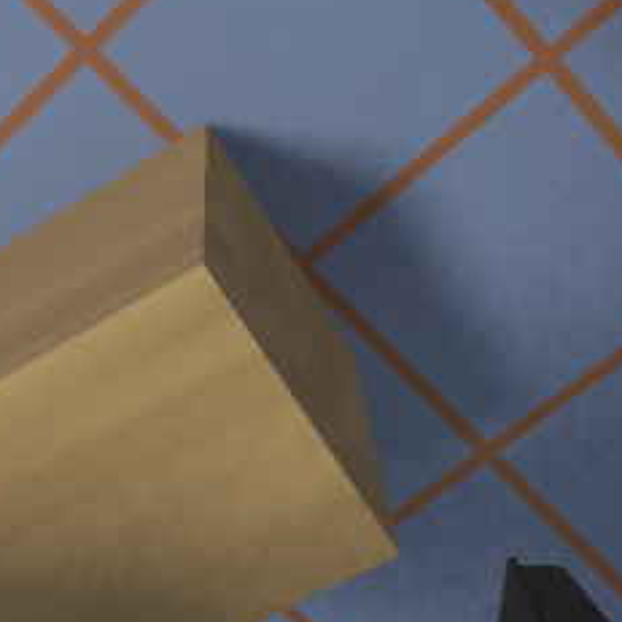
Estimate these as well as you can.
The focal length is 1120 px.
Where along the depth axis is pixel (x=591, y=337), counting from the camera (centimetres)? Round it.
13 cm
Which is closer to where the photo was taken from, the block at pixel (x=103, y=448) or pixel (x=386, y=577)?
The block at pixel (x=103, y=448)
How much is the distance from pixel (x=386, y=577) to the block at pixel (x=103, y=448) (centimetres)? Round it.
7 cm
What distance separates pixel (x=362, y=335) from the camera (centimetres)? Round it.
13 cm
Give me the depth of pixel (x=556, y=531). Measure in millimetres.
143 mm
